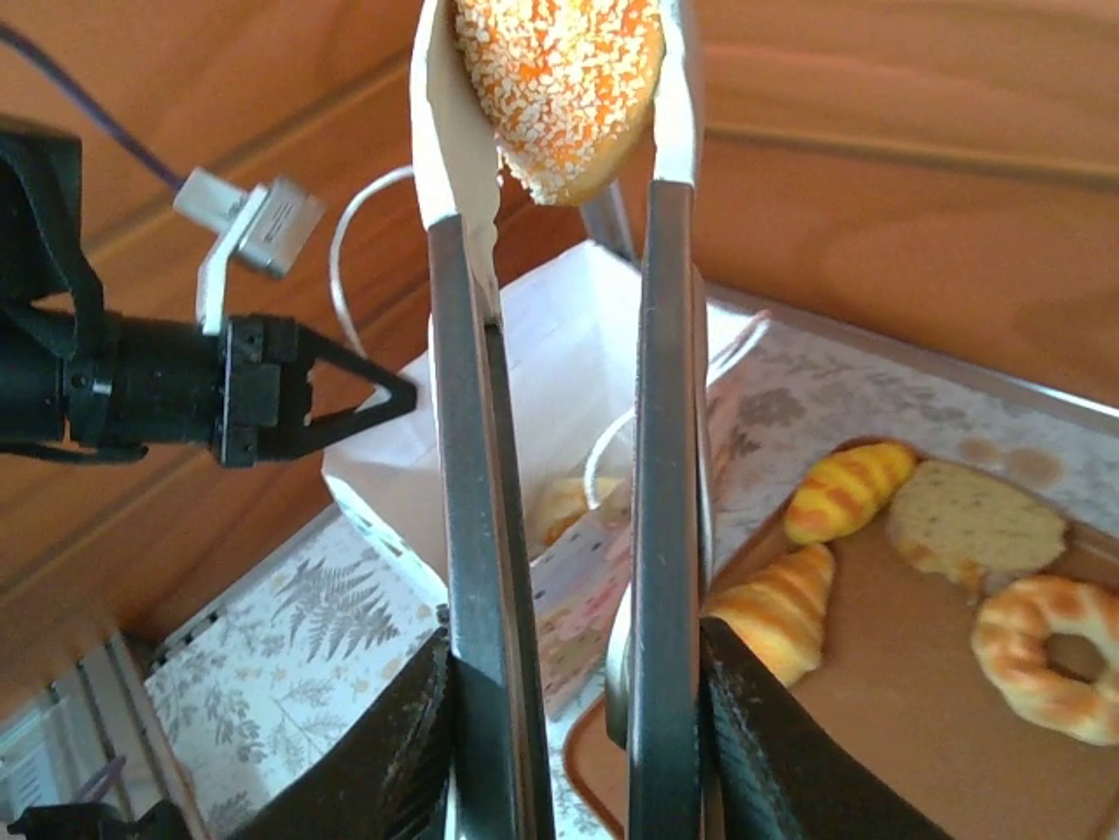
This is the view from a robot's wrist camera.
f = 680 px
Q: Give your best guess for how wide the roll at column 845, row 492 is.
A: About 58 mm.
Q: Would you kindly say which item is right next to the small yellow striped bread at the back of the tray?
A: A flat, pale tan piece with dark specks is right next to it.
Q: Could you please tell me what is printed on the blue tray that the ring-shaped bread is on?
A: The tray is brown and looks plain.
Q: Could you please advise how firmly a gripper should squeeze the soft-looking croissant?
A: Gently, to avoid crushing it.
